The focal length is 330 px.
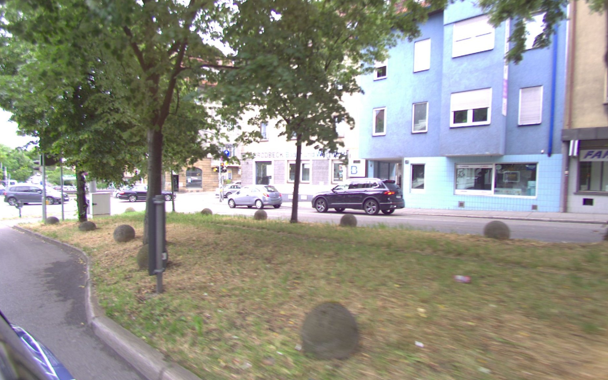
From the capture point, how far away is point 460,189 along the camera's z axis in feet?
55.1

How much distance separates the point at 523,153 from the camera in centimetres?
1489

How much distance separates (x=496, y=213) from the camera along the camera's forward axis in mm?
14723

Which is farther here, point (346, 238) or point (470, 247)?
point (346, 238)

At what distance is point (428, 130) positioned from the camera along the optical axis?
17.6m

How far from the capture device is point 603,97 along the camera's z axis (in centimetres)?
1312

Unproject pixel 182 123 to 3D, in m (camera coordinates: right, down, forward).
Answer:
(-2.66, -1.42, 7.14)

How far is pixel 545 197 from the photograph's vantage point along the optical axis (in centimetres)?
1442

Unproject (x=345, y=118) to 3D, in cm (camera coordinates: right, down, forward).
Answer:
(88, -148, 700)

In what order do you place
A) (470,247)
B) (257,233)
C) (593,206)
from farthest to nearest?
(593,206) > (257,233) > (470,247)

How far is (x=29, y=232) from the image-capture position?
11.8 metres

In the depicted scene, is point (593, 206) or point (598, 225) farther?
point (593, 206)

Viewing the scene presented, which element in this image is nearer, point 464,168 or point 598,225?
point 598,225

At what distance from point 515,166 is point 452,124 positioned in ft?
11.0

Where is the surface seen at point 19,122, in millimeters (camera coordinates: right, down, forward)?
(-9780, -2265, 11190)

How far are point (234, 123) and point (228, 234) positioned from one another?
402 centimetres

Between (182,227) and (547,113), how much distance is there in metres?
15.5

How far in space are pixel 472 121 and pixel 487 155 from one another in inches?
70.7

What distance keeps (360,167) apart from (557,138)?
434 inches

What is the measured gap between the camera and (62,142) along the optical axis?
11.9 metres

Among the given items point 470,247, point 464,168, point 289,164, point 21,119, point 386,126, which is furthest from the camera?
point 289,164

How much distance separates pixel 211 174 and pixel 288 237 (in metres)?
38.1

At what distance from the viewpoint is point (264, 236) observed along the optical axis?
25.0 ft
